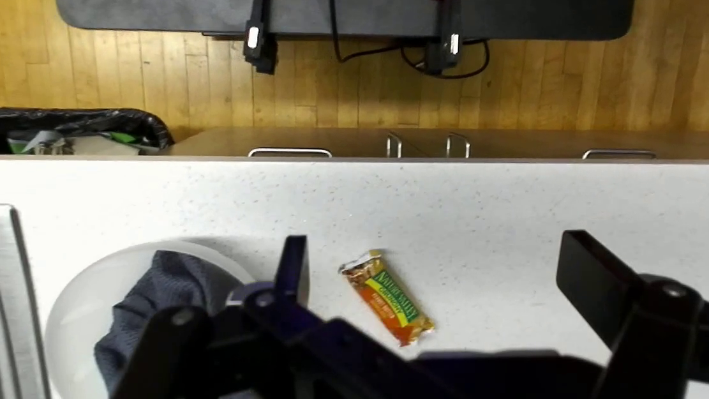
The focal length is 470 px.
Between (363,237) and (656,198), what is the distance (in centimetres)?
31.9

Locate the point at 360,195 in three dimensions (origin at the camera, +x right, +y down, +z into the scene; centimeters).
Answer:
(0.6, -0.5, 48.1)

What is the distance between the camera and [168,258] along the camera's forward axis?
41.8cm

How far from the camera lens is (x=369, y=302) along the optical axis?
0.487 metres

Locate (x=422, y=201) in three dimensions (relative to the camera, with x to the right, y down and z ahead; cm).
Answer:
(7.0, 0.2, 48.9)

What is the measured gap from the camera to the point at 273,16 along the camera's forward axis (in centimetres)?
50.6

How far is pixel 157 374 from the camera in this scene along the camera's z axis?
8.9 centimetres

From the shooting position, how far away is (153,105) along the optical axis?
135.6cm

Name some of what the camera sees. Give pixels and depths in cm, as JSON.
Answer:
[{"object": "towel", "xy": [170, 283], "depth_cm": 41.0}, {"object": "bowl", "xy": [78, 332], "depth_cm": 45.5}]

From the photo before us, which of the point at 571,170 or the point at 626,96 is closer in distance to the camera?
the point at 571,170

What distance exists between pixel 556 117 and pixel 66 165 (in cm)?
134.0

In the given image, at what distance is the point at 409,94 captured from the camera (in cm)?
139.0

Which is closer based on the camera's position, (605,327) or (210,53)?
(605,327)

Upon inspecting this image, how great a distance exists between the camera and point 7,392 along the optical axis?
0.483 m

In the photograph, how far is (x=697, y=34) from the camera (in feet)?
4.633

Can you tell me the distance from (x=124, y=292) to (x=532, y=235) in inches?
16.79

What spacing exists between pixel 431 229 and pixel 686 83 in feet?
4.505

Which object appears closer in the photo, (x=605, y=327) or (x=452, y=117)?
(x=605, y=327)
